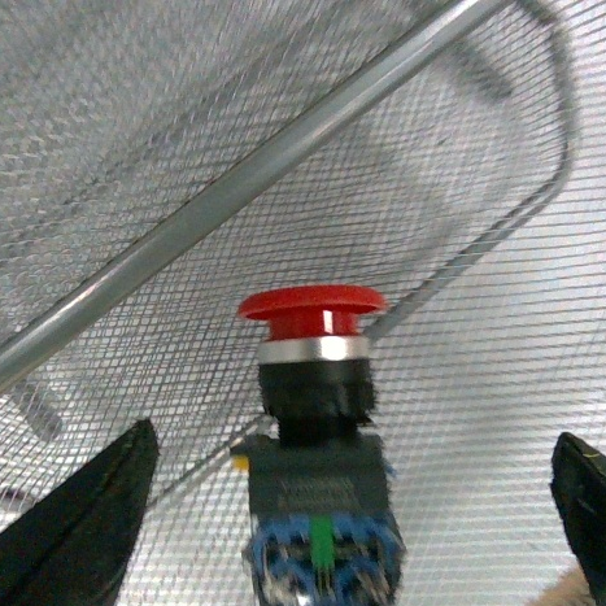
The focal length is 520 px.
[request] Lateral offset, tool tip to the button at pixel (315, 430) in inches? Just the number. Positive means left.
[reply] +0.2
[request] Estimate the camera's range to the button at pixel (315, 430). (in inches) Just the number.
[reply] 3.9
